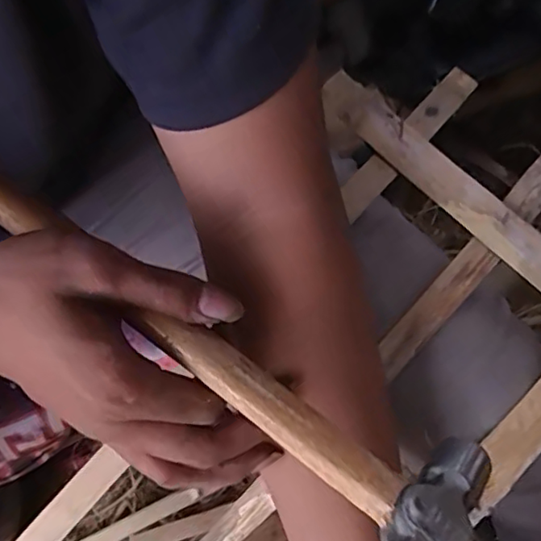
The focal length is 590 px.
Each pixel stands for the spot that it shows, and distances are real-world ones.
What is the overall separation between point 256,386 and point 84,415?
0.233 feet

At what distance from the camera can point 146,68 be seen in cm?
24.5

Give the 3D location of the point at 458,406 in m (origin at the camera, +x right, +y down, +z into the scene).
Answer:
(0.104, 0.075, 0.321)

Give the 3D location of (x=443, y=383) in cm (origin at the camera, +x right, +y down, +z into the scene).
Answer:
(9.7, 6.3, 32.6)

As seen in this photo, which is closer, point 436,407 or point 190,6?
point 190,6

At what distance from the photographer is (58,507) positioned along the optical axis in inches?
13.65

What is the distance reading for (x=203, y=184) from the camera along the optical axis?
0.931ft

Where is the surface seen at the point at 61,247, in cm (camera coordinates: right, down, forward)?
(-8.3, -0.9, 23.5)

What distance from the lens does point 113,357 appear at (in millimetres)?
228

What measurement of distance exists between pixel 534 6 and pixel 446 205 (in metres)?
0.543

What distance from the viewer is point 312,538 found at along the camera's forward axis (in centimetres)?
28.2

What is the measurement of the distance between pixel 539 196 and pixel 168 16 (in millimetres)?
232

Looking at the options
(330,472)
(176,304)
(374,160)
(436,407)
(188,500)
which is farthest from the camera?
(188,500)

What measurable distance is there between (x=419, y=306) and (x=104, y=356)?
0.612ft

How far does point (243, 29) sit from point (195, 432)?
16.5 cm

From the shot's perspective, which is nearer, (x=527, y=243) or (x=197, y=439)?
(x=197, y=439)

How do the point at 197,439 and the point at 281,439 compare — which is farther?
the point at 197,439

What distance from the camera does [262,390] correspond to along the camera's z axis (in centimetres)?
23.7

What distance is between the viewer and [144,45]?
0.238 meters

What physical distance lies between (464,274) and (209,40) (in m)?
0.195

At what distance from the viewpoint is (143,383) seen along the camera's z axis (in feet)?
0.759

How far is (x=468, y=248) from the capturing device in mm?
339

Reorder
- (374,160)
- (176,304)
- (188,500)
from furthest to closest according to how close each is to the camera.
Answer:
1. (188,500)
2. (374,160)
3. (176,304)
